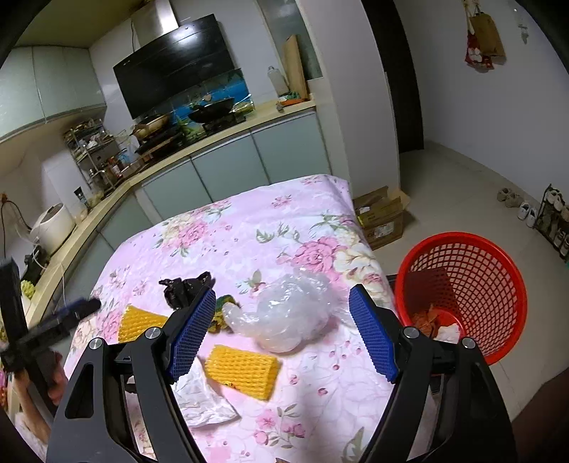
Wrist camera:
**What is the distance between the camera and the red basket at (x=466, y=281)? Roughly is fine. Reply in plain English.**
From where the picture was taken, the red basket at (x=466, y=281) is about 11 in away.

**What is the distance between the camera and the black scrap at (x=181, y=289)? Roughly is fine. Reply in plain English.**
From where the picture was taken, the black scrap at (x=181, y=289) is about 11 in away.

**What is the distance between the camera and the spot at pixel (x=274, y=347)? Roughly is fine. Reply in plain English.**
From where the picture was taken, the spot at pixel (x=274, y=347) is about 8 in away.

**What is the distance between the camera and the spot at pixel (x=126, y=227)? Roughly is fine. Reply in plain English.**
From where the picture was taken, the spot at pixel (x=126, y=227) is about 38 in away.

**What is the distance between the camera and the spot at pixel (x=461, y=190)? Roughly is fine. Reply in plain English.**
From where the picture was taken, the spot at pixel (x=461, y=190) is about 49 in away.

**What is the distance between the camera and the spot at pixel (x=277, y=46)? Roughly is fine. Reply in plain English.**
From where the picture was taken, the spot at pixel (x=277, y=46) is about 46 in away.

